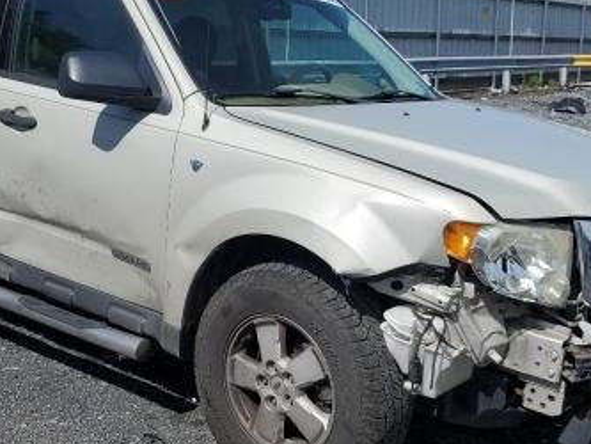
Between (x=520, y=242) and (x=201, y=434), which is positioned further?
(x=201, y=434)

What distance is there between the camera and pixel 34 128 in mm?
4268

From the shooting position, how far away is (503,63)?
893 inches

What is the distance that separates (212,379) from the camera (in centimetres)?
362

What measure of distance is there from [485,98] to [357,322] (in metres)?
18.6

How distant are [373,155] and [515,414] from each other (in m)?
1.04

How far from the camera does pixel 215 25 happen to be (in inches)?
168

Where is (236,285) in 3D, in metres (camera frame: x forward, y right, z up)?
(3.50, -0.22, -0.23)

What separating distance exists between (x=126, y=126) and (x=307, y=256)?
1.05 metres

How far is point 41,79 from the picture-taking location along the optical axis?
14.3ft

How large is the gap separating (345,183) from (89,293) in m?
1.47

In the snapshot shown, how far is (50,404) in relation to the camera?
169 inches

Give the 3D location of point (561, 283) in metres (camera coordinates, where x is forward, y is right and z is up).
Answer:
(3.09, 0.86, -0.20)

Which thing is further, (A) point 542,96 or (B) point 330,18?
(A) point 542,96

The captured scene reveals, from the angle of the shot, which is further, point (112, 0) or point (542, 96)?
point (542, 96)

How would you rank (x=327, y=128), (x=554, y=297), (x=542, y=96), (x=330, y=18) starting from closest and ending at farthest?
(x=554, y=297) → (x=327, y=128) → (x=330, y=18) → (x=542, y=96)

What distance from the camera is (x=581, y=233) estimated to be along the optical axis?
3.15 metres

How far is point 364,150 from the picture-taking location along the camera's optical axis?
11.3ft

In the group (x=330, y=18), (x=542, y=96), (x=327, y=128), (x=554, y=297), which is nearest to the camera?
(x=554, y=297)

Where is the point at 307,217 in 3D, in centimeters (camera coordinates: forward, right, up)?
(326, 4, 1)

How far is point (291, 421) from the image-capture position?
349 centimetres

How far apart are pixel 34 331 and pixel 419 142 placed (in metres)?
2.68

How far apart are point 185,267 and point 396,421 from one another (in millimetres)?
1054
